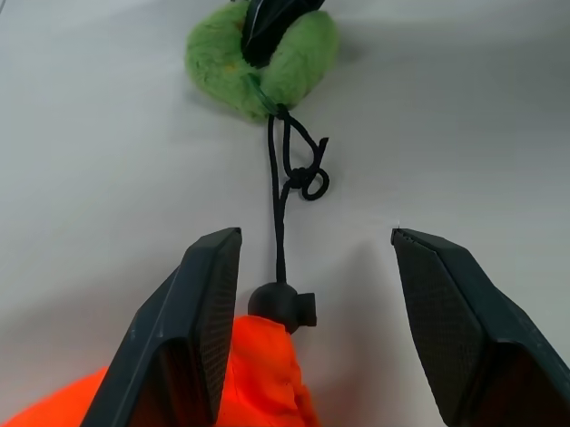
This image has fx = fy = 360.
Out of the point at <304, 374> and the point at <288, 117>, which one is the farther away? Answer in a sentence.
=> The point at <288, 117> lies farther out.
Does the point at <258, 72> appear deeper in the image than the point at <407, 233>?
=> yes
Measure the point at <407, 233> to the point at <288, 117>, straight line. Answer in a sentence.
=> They're about 7.1 cm apart.
